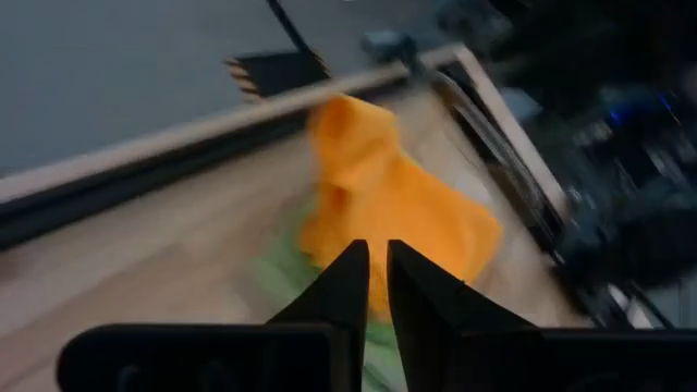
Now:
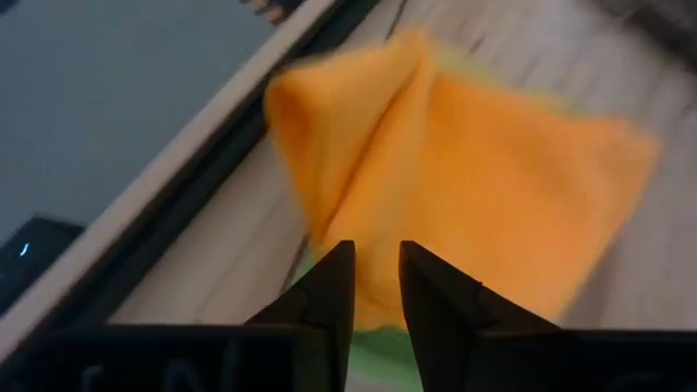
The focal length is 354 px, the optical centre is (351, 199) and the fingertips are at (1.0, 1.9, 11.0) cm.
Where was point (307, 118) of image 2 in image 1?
[347, 124]
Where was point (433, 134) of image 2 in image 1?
[388, 182]
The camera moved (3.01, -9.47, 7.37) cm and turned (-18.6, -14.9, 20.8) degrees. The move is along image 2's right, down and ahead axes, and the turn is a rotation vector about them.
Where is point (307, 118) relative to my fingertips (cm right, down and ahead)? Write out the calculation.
In image 1: (347, 124)
Lens distortion: small
Without the rotation = (347, 124) rotated by (18.6, 14.9, -20.8) degrees = (391, -22)
Disparity in y = -22 - 118 = -140 px
Pixels from centre = -22 - 199 = -221 px
Depth = (focal length * move down - pixels from centre * move ahead) / disparity = (354 * (-9.47) - (-221) * 7.37) / (-140) = (-3352.38 - (-1628.77)) / (-140) = -1723.61 / (-140) = 12.3 cm
Right of the camera = (x - centre x) * depth / focal length = (307 - 351) * 12.3 / 354 = -1.5 cm
Down from the camera = (y - centre y) * depth / focal length = (118 - 199) * 12.3 / 354 = -2.8 cm
From the fingertips = (right, down, depth) - fingertips = (-1.5, -2.8, 12.3) - (1.0, 1.9, 11.0) = (-2.5, -4.7, 1.3) cm
Is that point where the fingertips would close? no
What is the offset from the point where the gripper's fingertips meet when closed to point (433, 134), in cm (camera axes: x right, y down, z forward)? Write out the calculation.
In image 1: (388, 182)
Lens distortion: small
Without the rotation = (388, 182) rotated by (18.6, 14.9, -20.8) degrees = (459, 25)
Disparity in y = 25 - 134 = -109 px
Pixels from centre = 25 - 199 = -174 px
Depth = (focal length * move down - pixels from centre * move ahead) / disparity = (354 * (-9.47) - (-174) * 7.37) / (-109) = (-3352.38 - (-1282.38)) / (-109) = -2070 / (-109) = 19.0 cm
Right of the camera = (x - centre x) * depth / focal length = (433 - 351) * 19.0 / 354 = 4.4 cm
Down from the camera = (y - centre y) * depth / focal length = (134 - 199) * 19.0 / 354 = -3.5 cm
From the fingertips = (right, down, depth) - fingertips = (4.4, -3.5, 19.0) - (1.0, 1.9, 11.0) = (3.4, -5.4, 8.0) cm
Is that point where the fingertips would close? no
